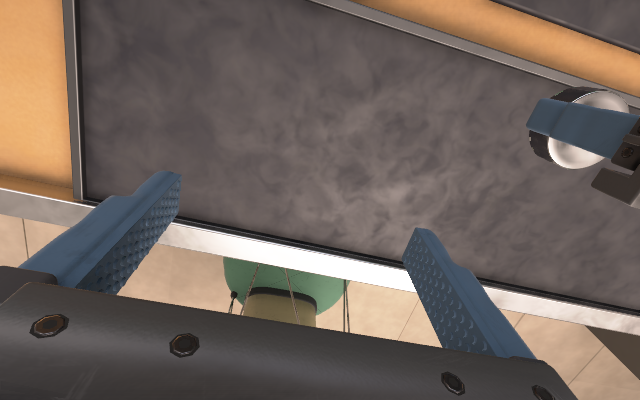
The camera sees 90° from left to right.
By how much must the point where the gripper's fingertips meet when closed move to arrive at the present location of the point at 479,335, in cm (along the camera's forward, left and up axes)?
(-5.3, -5.9, -3.3)

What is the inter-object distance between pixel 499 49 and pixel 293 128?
0.261 meters

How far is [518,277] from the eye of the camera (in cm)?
51.0

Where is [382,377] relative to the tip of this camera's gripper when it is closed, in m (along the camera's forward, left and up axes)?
(-0.094, -0.021, -0.023)

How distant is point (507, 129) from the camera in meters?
0.403

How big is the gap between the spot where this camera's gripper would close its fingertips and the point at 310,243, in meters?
0.312

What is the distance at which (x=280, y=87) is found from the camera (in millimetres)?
368

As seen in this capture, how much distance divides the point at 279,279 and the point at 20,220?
1.108 meters

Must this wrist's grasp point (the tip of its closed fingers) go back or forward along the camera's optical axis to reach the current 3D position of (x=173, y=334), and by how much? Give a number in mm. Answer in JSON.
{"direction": "back", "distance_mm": 97}

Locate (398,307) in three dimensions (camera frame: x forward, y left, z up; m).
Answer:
(1.624, -0.401, -0.549)

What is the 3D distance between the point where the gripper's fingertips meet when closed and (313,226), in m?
0.300

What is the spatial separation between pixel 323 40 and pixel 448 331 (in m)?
0.326

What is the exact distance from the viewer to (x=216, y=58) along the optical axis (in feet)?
1.155

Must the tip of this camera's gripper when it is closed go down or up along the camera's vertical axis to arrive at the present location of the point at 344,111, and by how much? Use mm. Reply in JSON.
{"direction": "up", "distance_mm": 116}

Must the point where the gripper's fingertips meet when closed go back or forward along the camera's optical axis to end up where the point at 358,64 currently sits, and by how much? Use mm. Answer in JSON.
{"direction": "forward", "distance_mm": 209}

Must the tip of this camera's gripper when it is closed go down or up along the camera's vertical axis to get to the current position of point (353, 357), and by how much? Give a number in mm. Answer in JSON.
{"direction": "down", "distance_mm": 21}

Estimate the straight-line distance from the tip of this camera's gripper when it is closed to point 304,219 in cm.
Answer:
29.4

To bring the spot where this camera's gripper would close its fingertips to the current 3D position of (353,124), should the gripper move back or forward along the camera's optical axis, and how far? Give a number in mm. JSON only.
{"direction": "forward", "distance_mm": 239}

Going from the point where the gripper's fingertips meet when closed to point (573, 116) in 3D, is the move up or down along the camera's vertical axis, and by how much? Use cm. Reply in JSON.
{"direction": "up", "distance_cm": 5.5}

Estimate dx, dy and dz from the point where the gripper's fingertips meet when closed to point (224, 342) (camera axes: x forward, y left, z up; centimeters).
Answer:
(-9.6, 0.8, -1.6)
